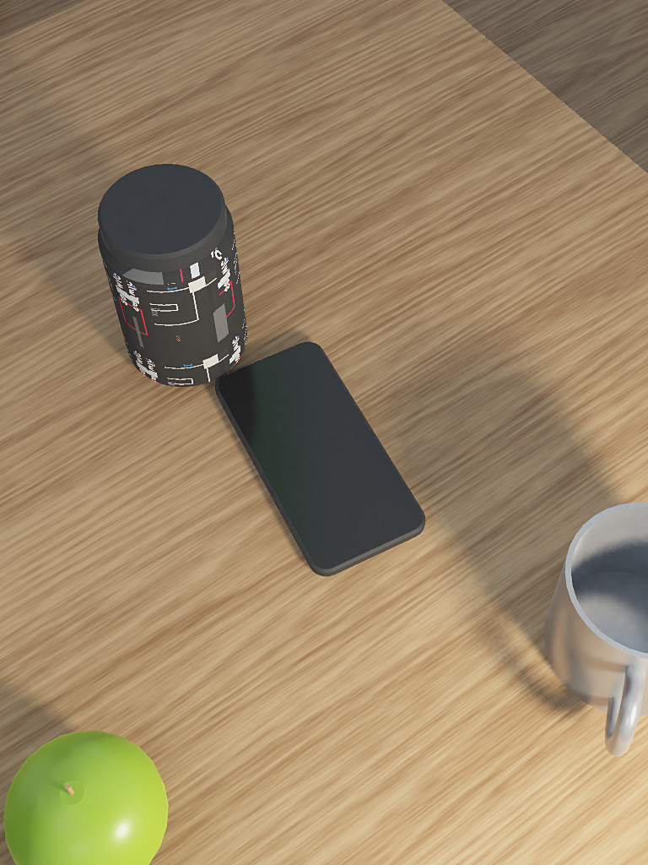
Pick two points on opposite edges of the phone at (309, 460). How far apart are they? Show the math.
True size ≈ 7.5 cm
Edges: (266, 485), (370, 428)
Apparent size = √((370 - 266)² + (485 - 428)²) = 119 px
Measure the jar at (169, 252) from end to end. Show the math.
True size ≈ 14.2 cm
Edges: (148, 165), (203, 383)
Apparent size = √((203 - 148)² + (383 - 165)²) = 225 px
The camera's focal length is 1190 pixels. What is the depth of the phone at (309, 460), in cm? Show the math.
Depth = focal length · true size / apparent size = 1190 · 7.5 / 119 = 75.0 cm
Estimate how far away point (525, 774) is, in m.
0.636
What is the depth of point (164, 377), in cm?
76.0
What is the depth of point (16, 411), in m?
0.767
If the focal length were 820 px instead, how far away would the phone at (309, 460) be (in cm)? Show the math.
Depth = focal length · true size / apparent size = 820 · 7.5 / 119 = 51.7 cm
